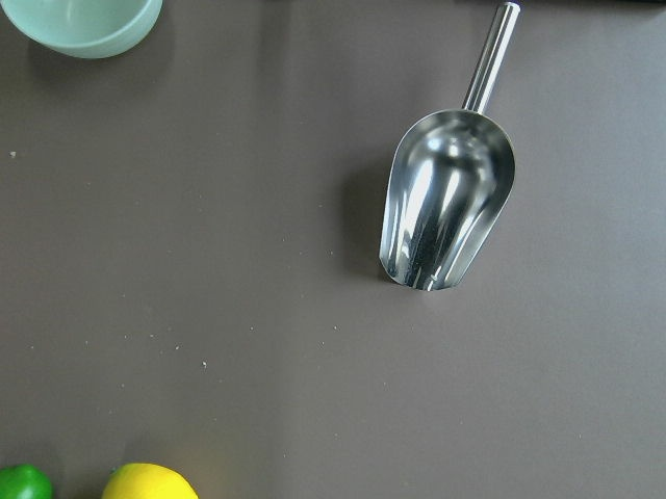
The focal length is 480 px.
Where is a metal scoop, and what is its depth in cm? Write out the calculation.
Position in the image: (452, 171)
Edge pixels: (405, 135), (512, 154)
Apparent size = √((512 - 405)² + (154 - 135)²) = 109 px
Real size ≈ 8.4 cm
Depth = focal length · real size / apparent size = 480 · 8.4 / 109 = 37.0 cm
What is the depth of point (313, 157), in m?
0.423
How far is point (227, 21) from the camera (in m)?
0.441
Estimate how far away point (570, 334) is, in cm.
40.0
